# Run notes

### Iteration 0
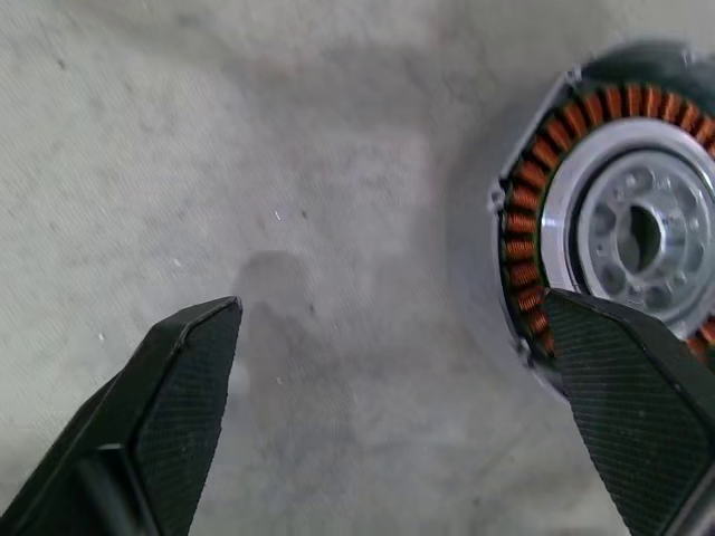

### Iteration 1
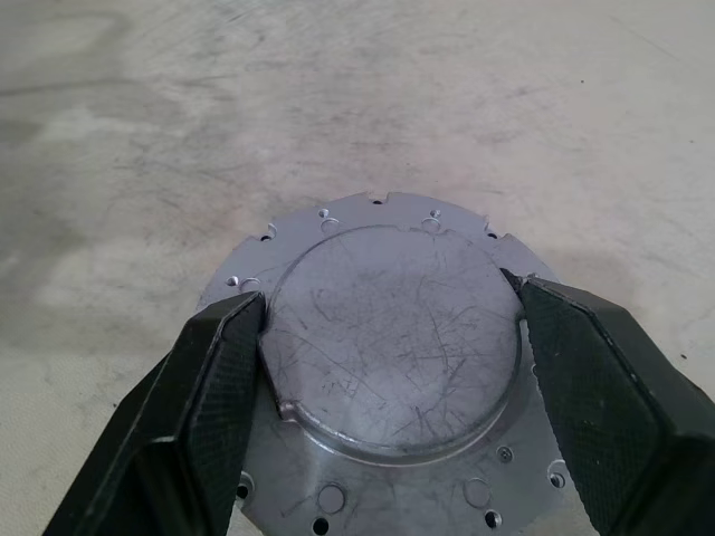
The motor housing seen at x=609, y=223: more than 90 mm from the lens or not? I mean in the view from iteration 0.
yes

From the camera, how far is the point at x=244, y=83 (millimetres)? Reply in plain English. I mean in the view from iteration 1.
Roughly 220 mm.

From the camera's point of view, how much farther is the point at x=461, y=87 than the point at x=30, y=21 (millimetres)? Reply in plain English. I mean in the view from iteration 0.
25 mm more distance.

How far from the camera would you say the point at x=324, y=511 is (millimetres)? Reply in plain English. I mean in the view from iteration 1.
Looks like 80 mm.

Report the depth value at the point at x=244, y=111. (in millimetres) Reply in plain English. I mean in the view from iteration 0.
Maybe 111 mm.

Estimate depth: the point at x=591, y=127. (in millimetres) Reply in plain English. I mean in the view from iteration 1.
186 mm or so.

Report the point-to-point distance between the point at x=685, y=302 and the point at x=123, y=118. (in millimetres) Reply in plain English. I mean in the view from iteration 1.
That's roughly 240 mm.

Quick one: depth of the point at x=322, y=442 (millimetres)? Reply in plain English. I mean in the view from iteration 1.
86 mm, roughly.

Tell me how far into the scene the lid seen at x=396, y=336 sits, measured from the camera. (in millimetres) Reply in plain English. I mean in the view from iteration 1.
The depth is 95 mm.

